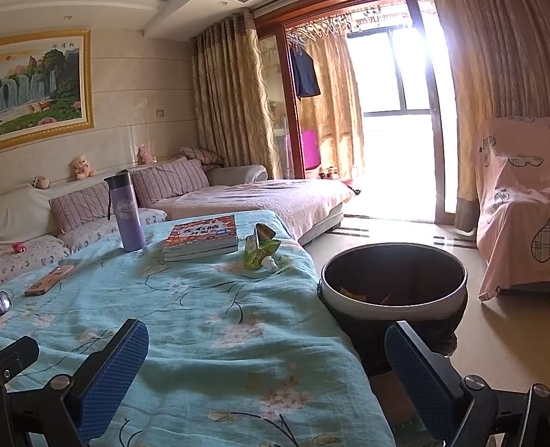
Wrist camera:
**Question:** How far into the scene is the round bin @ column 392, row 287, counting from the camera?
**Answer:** 0.44 m.

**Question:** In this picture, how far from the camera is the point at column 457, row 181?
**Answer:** Roughly 1.77 m.

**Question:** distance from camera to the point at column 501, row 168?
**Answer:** About 1.11 m from the camera.

